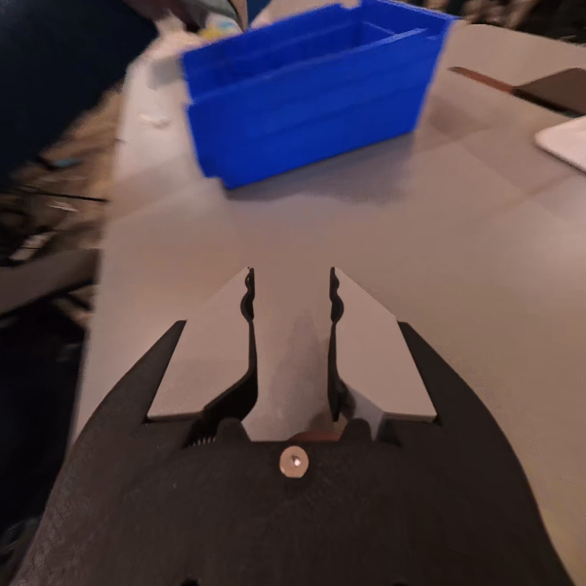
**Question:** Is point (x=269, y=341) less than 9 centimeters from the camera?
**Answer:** no

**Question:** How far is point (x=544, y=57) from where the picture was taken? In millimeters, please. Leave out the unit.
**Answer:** 382

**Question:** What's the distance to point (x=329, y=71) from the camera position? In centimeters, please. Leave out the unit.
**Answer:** 24.2

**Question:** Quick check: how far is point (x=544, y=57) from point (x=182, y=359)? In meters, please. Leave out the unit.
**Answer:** 0.651

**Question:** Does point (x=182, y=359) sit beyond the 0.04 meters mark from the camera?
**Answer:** yes

